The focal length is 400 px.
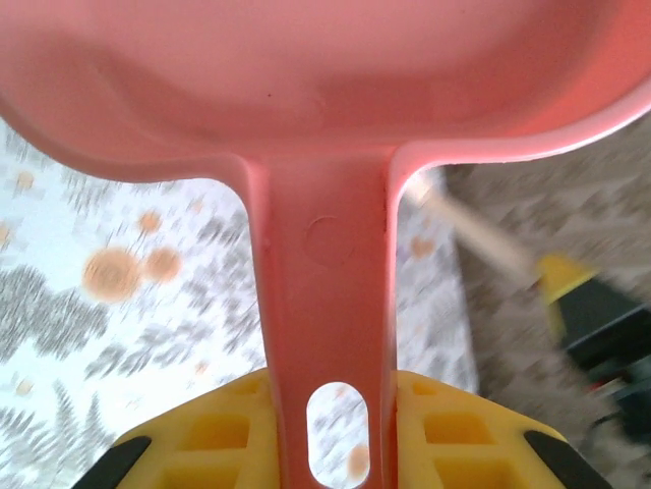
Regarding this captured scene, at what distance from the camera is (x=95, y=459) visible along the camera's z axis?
28.5 cm

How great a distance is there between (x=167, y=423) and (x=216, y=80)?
79 millimetres

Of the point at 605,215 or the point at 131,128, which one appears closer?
the point at 131,128

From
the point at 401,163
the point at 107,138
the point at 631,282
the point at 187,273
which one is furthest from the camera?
the point at 631,282

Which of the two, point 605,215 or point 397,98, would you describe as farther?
point 605,215

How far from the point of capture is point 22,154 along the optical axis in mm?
280

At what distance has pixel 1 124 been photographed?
271 mm

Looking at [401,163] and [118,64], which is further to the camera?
[118,64]

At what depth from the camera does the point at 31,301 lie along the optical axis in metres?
0.271

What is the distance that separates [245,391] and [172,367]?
0.294 metres

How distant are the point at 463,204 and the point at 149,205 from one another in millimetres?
630

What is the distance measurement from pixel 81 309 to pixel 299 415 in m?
0.282

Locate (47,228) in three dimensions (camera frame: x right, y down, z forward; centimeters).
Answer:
(-20.4, -1.2, 28.4)

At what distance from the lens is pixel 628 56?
2.88 inches

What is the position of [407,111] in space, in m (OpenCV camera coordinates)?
(0.019, -0.032, 0.096)

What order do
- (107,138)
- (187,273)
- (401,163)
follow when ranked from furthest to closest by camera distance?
(187,273), (107,138), (401,163)

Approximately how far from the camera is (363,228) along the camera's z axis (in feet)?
0.221

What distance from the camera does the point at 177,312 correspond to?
0.346 meters

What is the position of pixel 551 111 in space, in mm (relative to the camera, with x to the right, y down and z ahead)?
(46, -28, 81)

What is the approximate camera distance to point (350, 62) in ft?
0.314

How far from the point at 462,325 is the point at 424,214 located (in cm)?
22.2

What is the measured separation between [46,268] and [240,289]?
0.165 meters

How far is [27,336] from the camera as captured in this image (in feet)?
0.877
